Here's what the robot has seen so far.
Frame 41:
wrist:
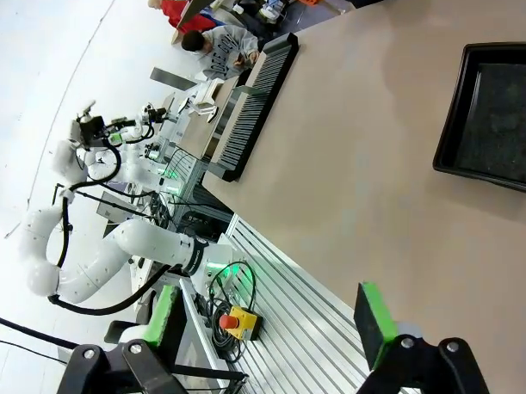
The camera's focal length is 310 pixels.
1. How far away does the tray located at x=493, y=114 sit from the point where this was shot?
The tray located at x=493, y=114 lies at roughly 28.6 cm from the camera.
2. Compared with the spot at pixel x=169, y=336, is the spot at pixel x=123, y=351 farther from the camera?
no
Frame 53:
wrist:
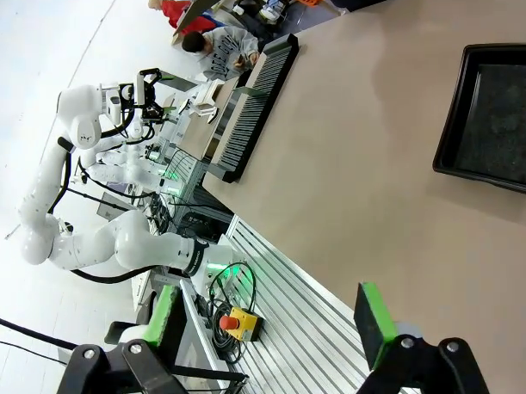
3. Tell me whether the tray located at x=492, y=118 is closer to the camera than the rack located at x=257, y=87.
yes
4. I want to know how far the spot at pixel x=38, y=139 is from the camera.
The depth of the spot at pixel x=38, y=139 is 410.4 cm.
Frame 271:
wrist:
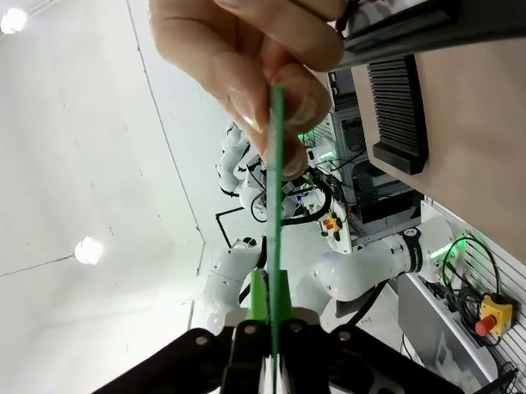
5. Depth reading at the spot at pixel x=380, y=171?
The picture puts the spot at pixel x=380, y=171 at a depth of 204.6 cm.
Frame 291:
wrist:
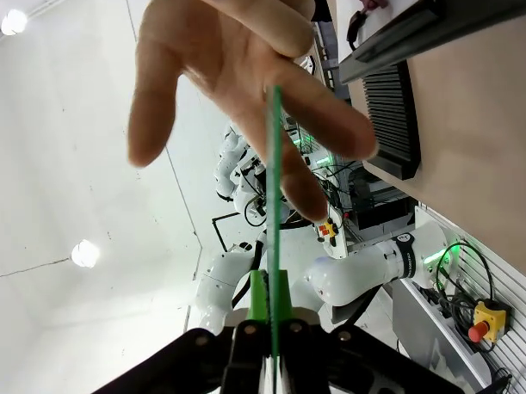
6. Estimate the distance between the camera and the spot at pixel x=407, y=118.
The camera depth at the spot at pixel x=407, y=118 is 53.4 cm.
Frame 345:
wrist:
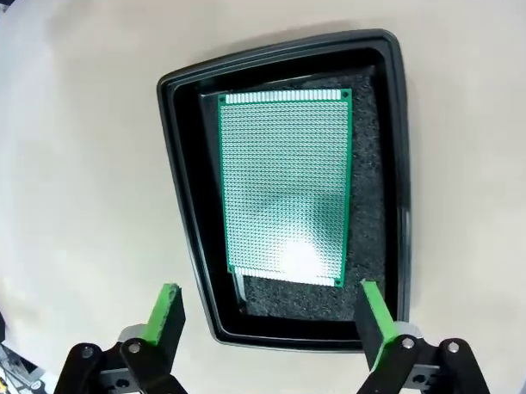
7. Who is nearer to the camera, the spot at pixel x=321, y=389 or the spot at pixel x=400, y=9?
For the spot at pixel x=321, y=389 versus the spot at pixel x=400, y=9, closer to the camera is the spot at pixel x=400, y=9.
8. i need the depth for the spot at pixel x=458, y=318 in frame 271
Measured from the camera, the spot at pixel x=458, y=318 in frame 271 is 75.1 cm away.
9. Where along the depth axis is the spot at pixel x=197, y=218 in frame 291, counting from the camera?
The spot at pixel x=197, y=218 in frame 291 appears at a camera distance of 545.6 cm.
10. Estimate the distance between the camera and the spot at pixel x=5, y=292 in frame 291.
The range from the camera to the spot at pixel x=5, y=292 in frame 291 is 364.6 cm.
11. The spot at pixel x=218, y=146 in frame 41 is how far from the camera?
Along the camera's viewing axis, the spot at pixel x=218, y=146 in frame 41 is 114.7 cm out.
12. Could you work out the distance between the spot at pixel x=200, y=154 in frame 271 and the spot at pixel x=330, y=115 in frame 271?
Straight-line distance, the spot at pixel x=200, y=154 in frame 271 to the spot at pixel x=330, y=115 in frame 271: 358.3 cm.
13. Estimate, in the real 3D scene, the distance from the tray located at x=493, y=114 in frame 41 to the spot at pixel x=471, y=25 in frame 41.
distance from the tray located at x=493, y=114 in frame 41 to the spot at pixel x=471, y=25 in frame 41 is roughly 18.6 cm
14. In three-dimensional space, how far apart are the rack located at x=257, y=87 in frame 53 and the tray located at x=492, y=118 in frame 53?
The rack located at x=257, y=87 in frame 53 and the tray located at x=492, y=118 in frame 53 sit about 77.5 cm from each other.
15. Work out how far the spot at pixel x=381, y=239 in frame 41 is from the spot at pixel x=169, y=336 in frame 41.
A straight line from the spot at pixel x=381, y=239 in frame 41 to the spot at pixel x=169, y=336 in frame 41 would be 35.1 cm long.
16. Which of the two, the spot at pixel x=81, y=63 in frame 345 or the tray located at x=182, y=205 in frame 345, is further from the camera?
Of the two, the spot at pixel x=81, y=63 in frame 345 and the tray located at x=182, y=205 in frame 345, the farther is the spot at pixel x=81, y=63 in frame 345.
